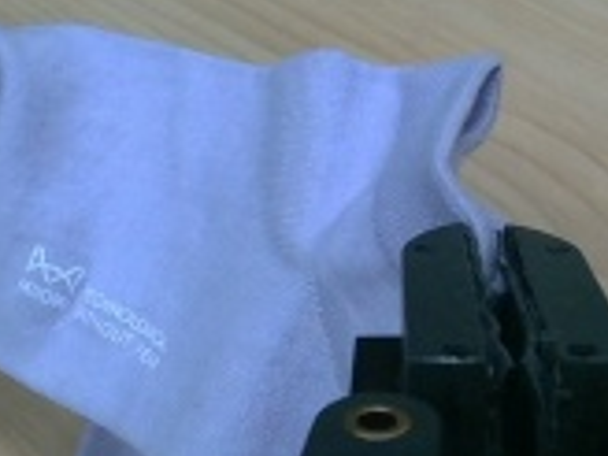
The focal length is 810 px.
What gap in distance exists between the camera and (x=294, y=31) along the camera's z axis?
0.312 m

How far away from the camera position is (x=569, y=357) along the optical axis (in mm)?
73

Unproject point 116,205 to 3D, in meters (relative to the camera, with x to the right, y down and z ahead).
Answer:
(-0.040, -0.005, 0.181)

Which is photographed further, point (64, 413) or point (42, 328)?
point (64, 413)

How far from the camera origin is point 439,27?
0.296 m

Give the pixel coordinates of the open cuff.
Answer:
(472, 105)

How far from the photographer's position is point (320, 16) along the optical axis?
31.4 centimetres

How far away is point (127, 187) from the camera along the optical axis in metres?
0.182

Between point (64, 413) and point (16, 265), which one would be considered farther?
point (64, 413)

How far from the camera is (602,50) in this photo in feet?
0.890

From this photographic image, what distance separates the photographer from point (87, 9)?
0.349 metres

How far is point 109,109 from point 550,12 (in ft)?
0.571

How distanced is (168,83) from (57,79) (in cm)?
2.6

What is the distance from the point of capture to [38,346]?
0.177 metres

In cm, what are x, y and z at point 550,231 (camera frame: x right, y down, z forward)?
(7.3, 0.1, 23.1)

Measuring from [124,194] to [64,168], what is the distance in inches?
0.62

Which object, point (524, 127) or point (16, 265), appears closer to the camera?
point (16, 265)

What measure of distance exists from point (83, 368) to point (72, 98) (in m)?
0.062
